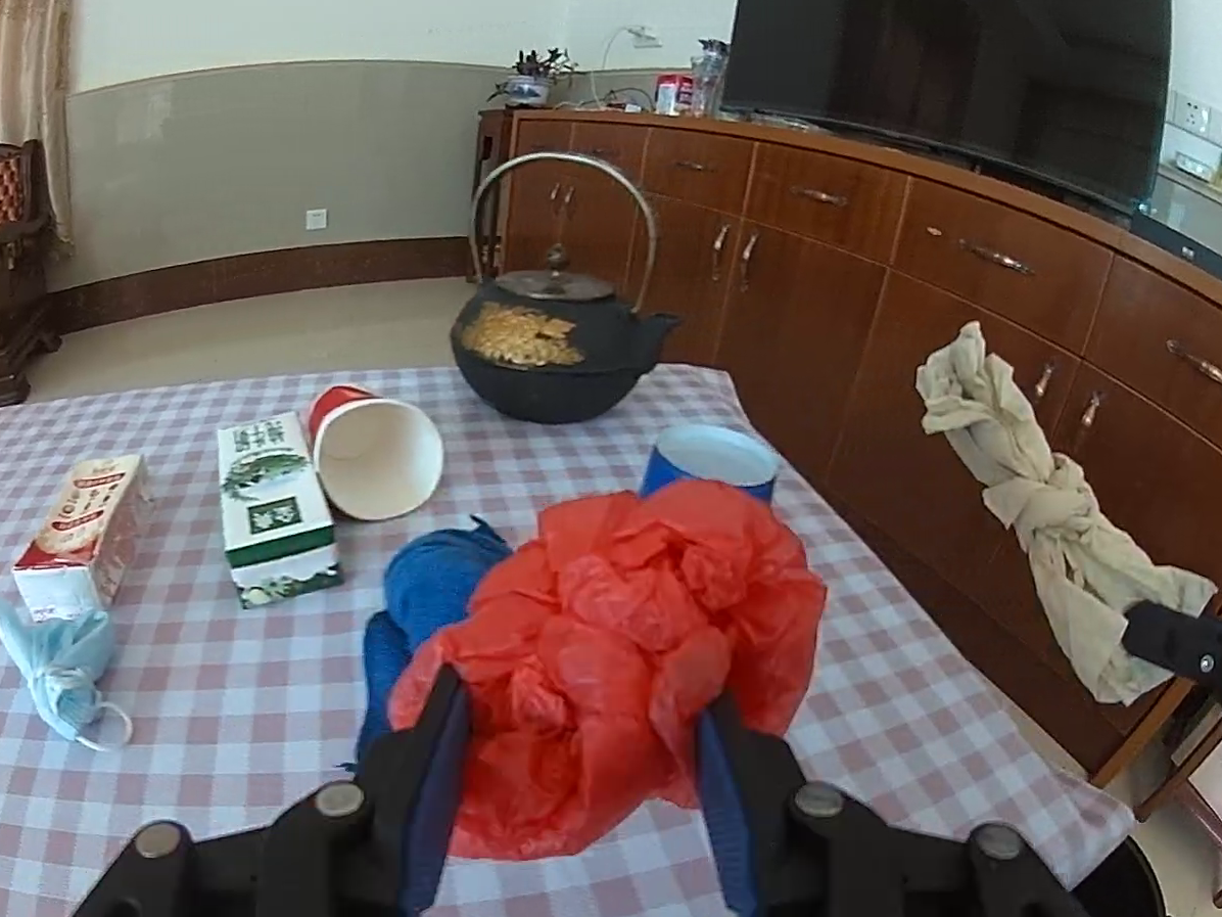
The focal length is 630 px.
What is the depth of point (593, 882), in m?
0.184
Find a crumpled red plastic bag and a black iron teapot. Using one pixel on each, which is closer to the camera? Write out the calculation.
Crumpled red plastic bag: pixel (646, 614), depth: about 10.4 cm
Black iron teapot: pixel (554, 349), depth: about 39.7 cm
Comparison: 10.4 < 39.7
Answer: crumpled red plastic bag
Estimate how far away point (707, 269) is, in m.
1.304
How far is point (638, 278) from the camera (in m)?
1.529
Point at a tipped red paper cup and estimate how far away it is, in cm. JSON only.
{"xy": [375, 461], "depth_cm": 32.7}
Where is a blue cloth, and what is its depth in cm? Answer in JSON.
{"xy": [431, 594], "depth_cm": 22.1}
